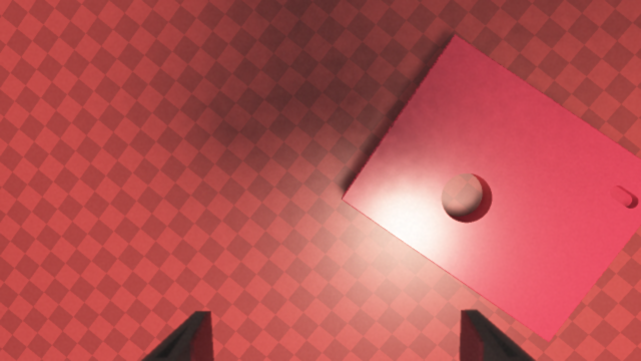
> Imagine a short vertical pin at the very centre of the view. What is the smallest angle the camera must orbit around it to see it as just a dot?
around 7 degrees
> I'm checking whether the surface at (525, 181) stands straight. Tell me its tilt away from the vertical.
around 90 degrees
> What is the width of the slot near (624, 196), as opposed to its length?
around 7 millimeters
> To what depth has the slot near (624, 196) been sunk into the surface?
around 7 millimeters
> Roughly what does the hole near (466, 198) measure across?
around 27 millimeters
